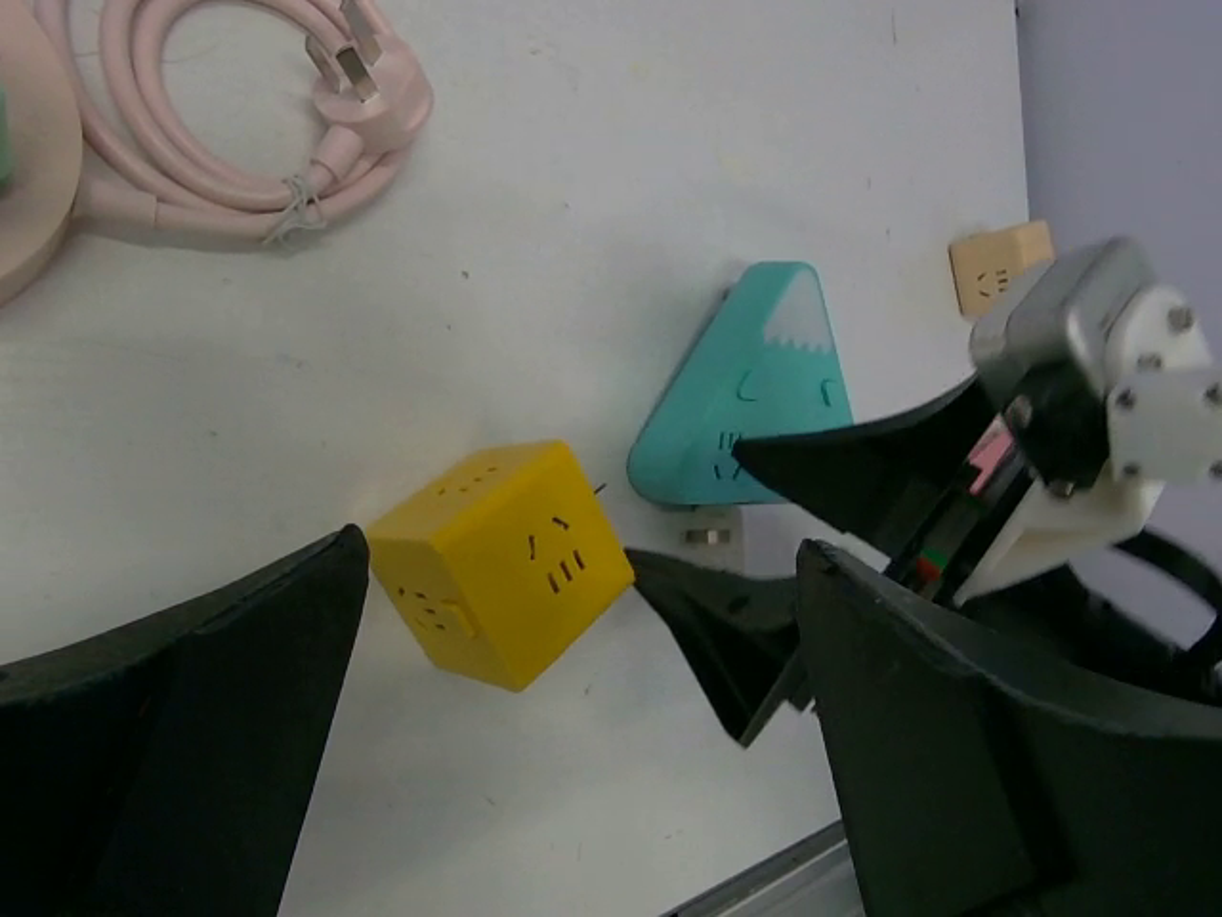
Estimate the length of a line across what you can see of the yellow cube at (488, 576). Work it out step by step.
Real span ~ 8.0 cm
Edge pixels: (411, 630), (598, 501)
Span in pixels = sqrt((598 - 411)**2 + (630 - 501)**2) = 227 px
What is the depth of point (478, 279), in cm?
29.5
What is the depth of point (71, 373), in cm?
20.6
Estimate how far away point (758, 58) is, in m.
0.425
